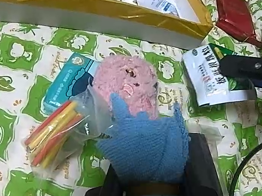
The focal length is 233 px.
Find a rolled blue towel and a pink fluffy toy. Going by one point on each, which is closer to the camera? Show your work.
Rolled blue towel: at (148, 148), depth ≈ 10.3 cm
Pink fluffy toy: at (125, 85), depth ≈ 14.3 cm
Comparison: 10.3 < 14.3
Answer: rolled blue towel
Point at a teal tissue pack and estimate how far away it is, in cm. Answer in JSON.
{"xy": [68, 85], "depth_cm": 15.8}
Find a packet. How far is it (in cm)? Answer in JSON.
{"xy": [209, 77], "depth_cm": 20.6}
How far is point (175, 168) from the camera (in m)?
0.104
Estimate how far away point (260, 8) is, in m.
0.403
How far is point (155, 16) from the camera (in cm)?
22.5
